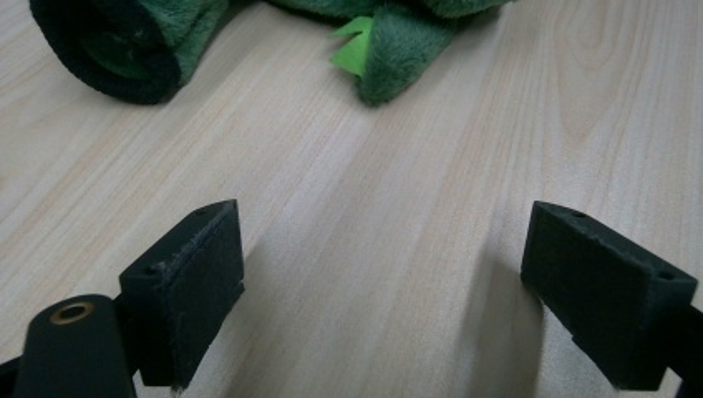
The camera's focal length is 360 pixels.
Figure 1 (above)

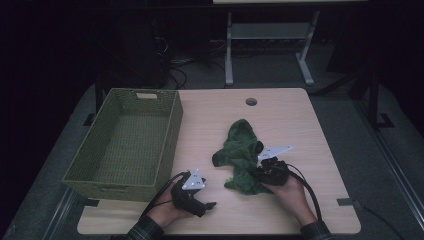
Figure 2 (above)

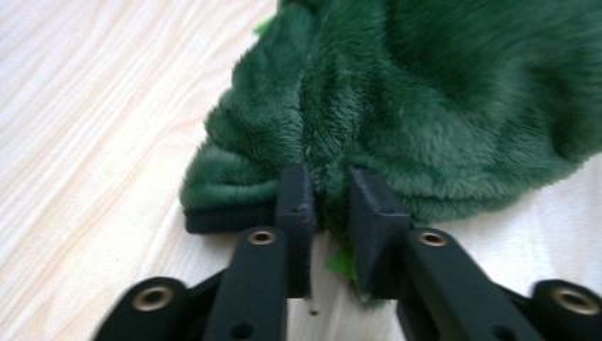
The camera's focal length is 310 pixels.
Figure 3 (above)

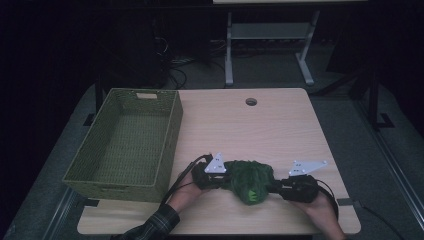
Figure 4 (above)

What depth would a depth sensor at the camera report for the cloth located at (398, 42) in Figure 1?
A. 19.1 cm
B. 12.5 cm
B
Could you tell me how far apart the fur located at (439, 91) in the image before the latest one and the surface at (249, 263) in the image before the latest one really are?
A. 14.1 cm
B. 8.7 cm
B
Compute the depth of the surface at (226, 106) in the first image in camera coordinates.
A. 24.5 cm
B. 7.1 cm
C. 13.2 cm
C
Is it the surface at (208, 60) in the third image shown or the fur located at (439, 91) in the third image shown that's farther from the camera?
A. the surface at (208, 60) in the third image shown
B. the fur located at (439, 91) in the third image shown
A
